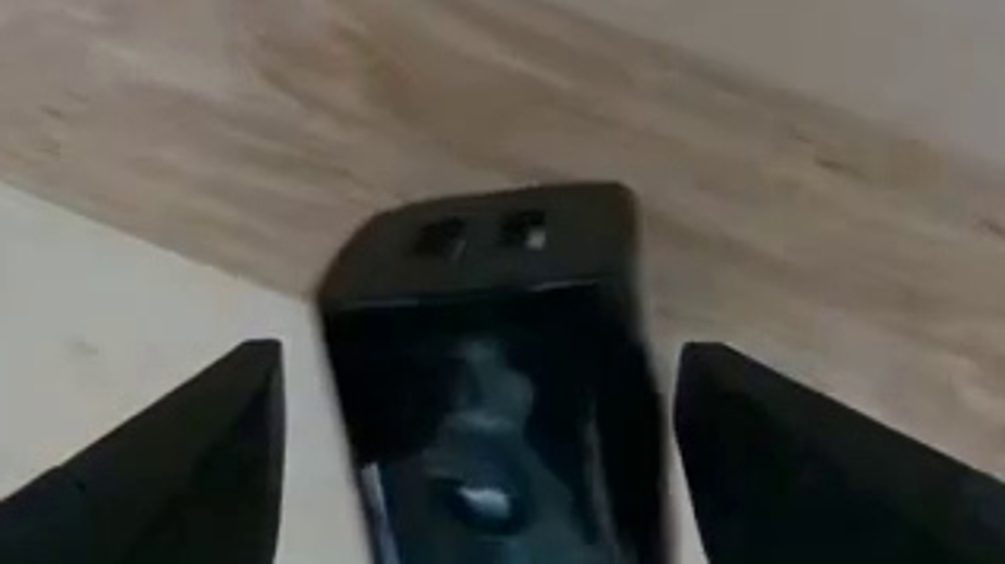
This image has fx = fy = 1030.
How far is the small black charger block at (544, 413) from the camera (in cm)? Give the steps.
Real size ≈ 3.0 cm
Opposite edges: (346, 439), (660, 399)
Size in pixels = sqrt((660 - 346)^2 + (439 - 399)^2) = 317 px
Distance = focal length * real size / size in pixels = 1030 * 3.0 / 317 = 9.7 cm
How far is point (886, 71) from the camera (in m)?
0.107
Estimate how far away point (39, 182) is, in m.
0.129
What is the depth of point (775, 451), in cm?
8.4
